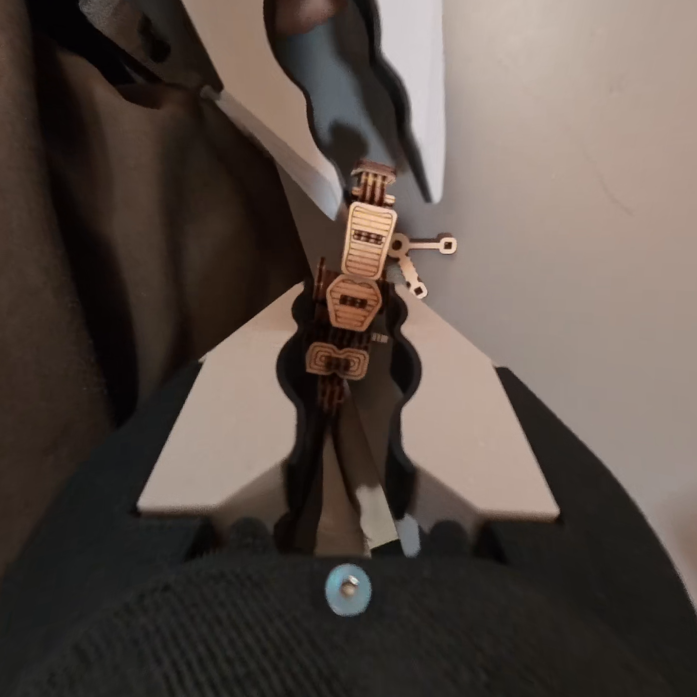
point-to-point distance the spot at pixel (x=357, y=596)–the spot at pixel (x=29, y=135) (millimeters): 181
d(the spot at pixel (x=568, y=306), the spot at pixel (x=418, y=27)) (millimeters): 107
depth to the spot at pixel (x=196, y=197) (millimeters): 192
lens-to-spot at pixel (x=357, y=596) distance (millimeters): 55
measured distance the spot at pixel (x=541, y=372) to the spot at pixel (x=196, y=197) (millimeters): 178
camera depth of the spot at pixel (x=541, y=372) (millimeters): 149
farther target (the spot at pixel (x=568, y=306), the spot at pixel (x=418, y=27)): spot at pixel (x=568, y=306)
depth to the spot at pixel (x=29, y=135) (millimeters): 138
